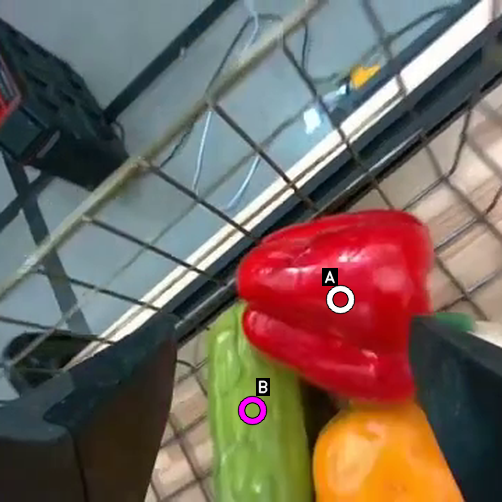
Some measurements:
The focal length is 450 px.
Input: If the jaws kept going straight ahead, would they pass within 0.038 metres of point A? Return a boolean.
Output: true
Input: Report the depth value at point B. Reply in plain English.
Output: The distance from the camera to point B is 0.191 metres.
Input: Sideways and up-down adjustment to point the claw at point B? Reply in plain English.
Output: Depth aside, aligning with point B needs a move of 0.011 metres to the left and 0.072 metres down.
